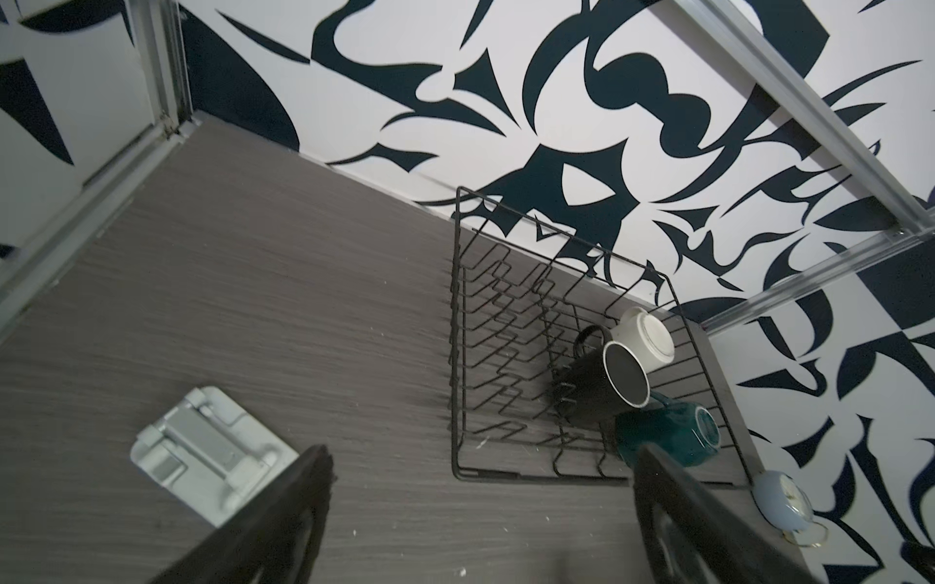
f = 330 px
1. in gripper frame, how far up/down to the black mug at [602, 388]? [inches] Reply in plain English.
In gripper coordinates, the vertical correction needed to align with the black mug at [602, 388] is 7.8 in down.
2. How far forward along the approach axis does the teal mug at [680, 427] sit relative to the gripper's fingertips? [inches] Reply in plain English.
In the pointing direction, the distance still to close between the jaws and the teal mug at [680, 427] is 8.9 in.
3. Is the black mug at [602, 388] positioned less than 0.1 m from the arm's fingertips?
no
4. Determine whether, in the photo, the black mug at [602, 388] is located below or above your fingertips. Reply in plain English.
In the photo, the black mug at [602, 388] is above the fingertips.
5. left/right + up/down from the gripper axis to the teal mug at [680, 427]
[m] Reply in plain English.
The alignment correction needed for the teal mug at [680, 427] in the end effector's frame is 0.257 m to the right and 0.254 m down.
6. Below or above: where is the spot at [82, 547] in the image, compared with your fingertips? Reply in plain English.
In the image, the spot at [82, 547] is below the fingertips.
